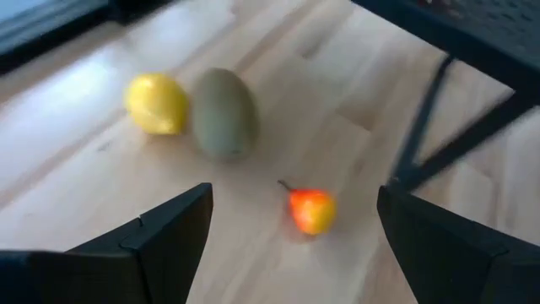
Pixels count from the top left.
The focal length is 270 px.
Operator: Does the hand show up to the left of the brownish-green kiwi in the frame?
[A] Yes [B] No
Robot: [B]
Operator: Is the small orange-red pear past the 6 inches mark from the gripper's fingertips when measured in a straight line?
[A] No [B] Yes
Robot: [A]
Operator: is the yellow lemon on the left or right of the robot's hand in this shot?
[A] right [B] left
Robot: [B]
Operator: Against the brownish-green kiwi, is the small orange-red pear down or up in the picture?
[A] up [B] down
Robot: [B]
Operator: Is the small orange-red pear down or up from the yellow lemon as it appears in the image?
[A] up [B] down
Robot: [B]
